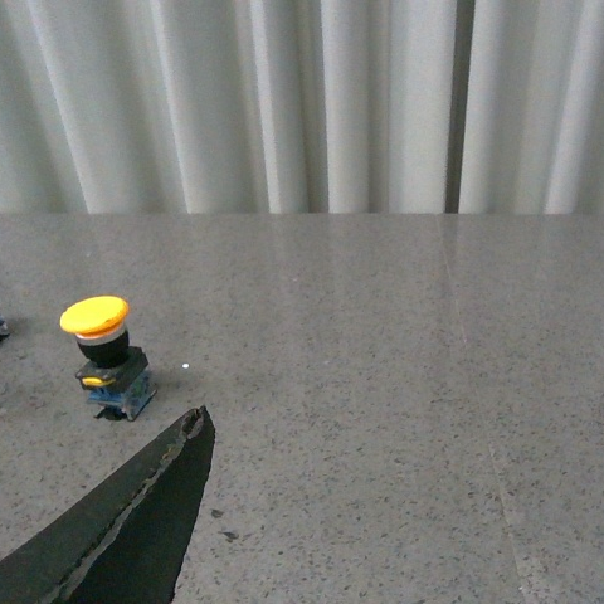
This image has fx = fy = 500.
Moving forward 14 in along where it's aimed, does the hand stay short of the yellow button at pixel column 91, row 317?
Nope.
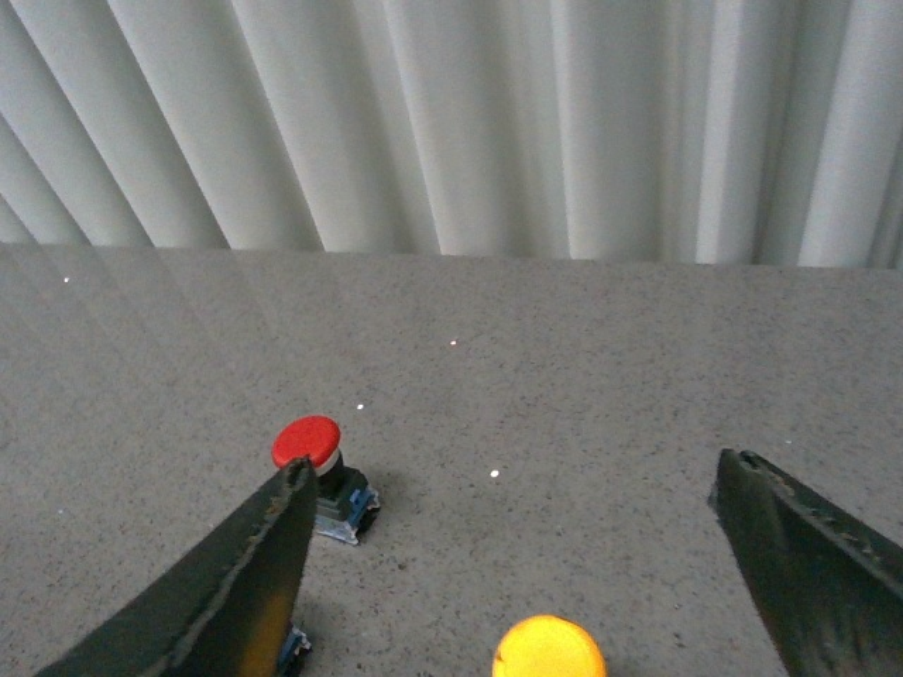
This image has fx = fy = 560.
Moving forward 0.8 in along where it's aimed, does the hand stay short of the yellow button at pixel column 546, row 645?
Yep.
